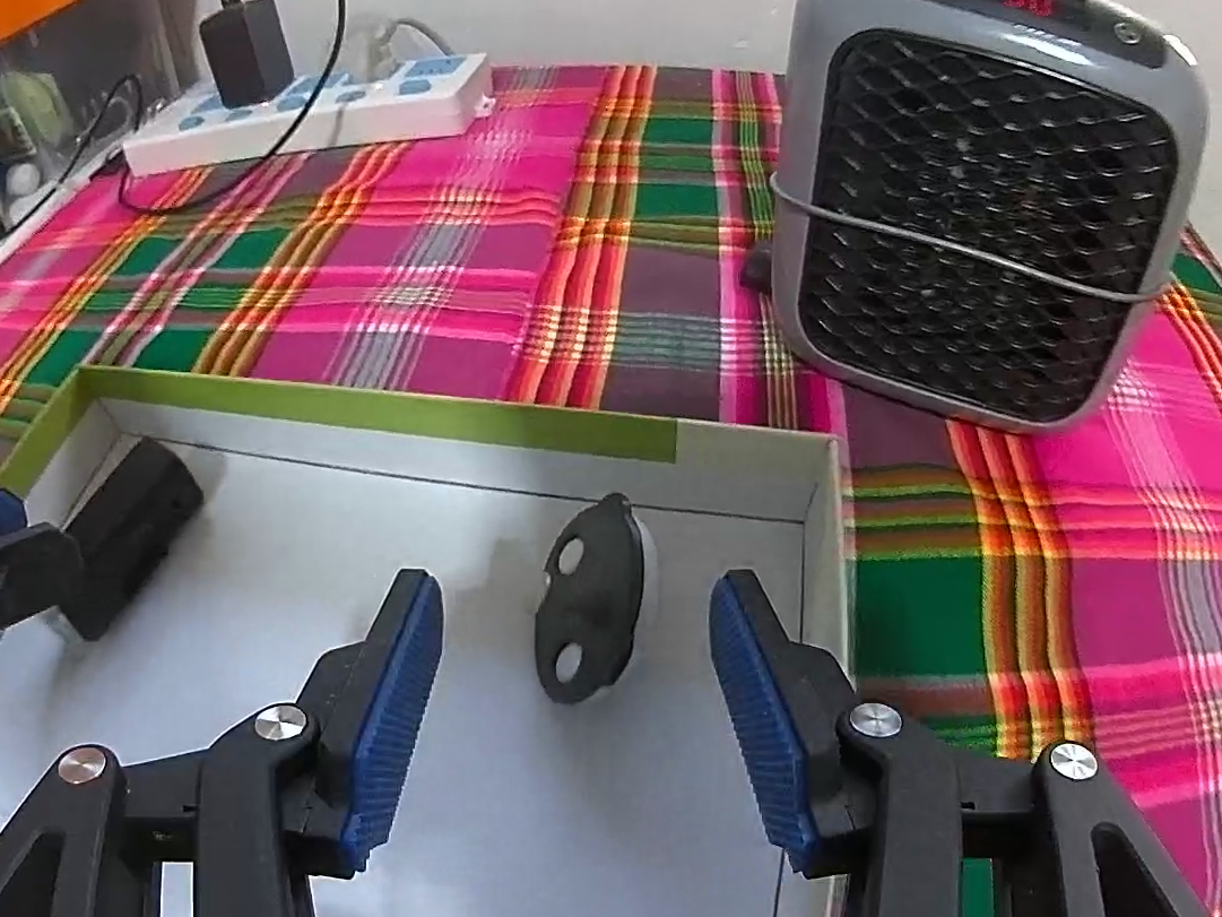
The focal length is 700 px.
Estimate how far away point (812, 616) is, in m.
0.145
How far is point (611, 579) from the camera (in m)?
0.138
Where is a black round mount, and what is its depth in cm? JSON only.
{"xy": [589, 616], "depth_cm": 14.1}
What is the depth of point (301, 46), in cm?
50.3
